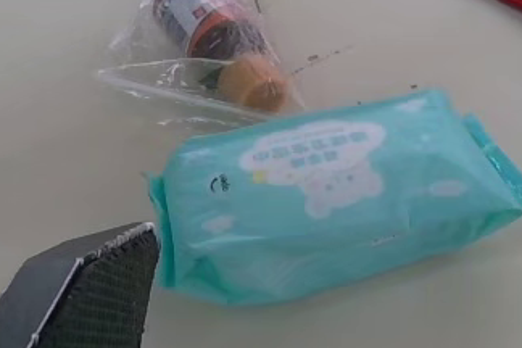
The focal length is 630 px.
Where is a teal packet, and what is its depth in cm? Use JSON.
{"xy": [289, 208], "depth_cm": 15.8}
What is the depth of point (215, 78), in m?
0.218
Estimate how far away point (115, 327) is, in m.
0.082
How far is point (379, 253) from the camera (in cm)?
16.4
